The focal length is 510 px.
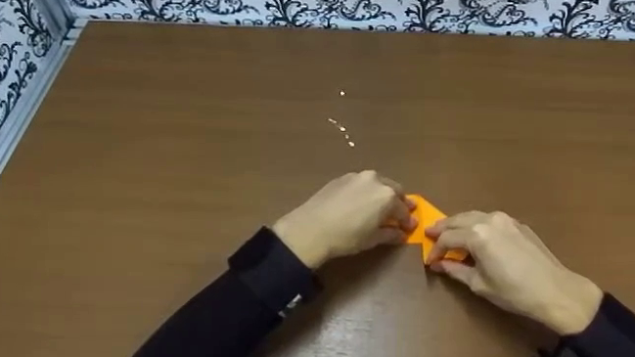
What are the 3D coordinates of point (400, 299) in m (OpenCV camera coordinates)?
(0.095, 0.135, 0.581)

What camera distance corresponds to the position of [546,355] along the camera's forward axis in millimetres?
520

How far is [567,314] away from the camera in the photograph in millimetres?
471

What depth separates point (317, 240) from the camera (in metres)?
0.507

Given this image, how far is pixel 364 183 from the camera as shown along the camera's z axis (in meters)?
0.545

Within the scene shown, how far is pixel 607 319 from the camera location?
1.509ft

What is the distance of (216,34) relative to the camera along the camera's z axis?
90.8cm

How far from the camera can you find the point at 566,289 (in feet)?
1.572

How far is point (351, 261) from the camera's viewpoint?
2.014ft

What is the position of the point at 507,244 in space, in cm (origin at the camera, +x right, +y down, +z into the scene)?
(18.8, 6.5, 50.2)

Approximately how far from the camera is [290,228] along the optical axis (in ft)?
1.673

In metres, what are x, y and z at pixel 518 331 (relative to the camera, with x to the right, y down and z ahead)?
(0.219, 0.165, 0.556)
